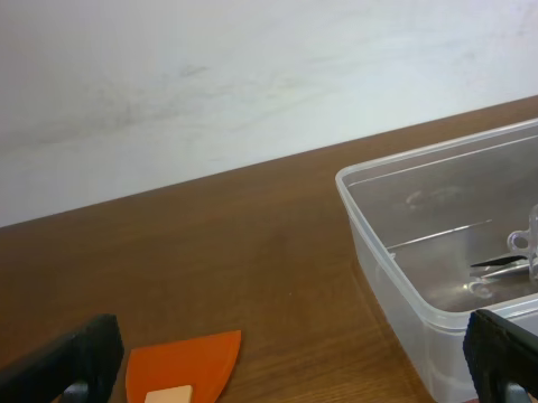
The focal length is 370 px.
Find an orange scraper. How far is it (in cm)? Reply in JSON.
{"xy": [194, 363], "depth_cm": 29.0}
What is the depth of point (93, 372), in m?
0.083
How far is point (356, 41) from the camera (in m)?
0.568
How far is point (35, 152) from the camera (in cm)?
55.2
